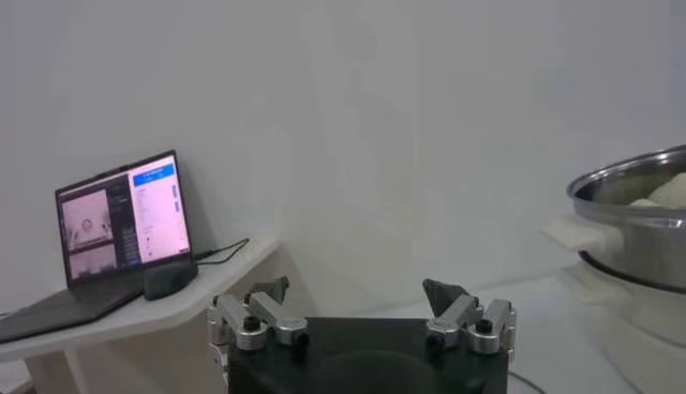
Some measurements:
The estimated depth of pixel (358,232) from the camera is 0.738 m.
Weighing pixel (557,50) against the laptop at (120,216) for camera distance, the nearer is pixel (557,50).
Looking through the camera, pixel (528,100) is about 0.638 m away.
Relative to the camera, pixel (168,115) sits at a depth of 0.788 m.
In terms of distance to the camera, between pixel (154,322) and pixel (534,61) the larger belongs to pixel (534,61).
